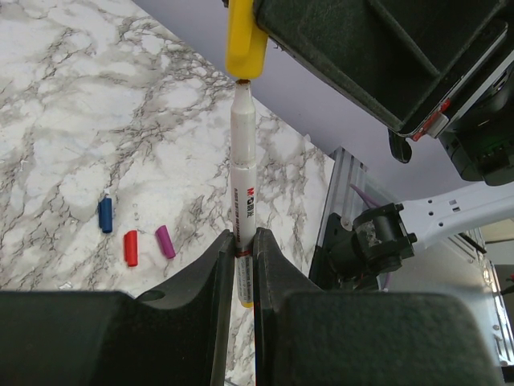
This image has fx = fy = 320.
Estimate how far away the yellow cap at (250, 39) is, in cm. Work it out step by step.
True size: about 1.0 cm
Edge pixels: (227, 38), (267, 40)
Apparent size = sqrt((267 - 227)^2 + (40 - 38)^2) = 40 px
Depth = focal length * true size / apparent size = 320 * 1.0 / 40 = 8.0 cm
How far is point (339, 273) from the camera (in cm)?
51.2
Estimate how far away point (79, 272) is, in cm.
32.6
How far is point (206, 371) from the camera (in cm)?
7.0
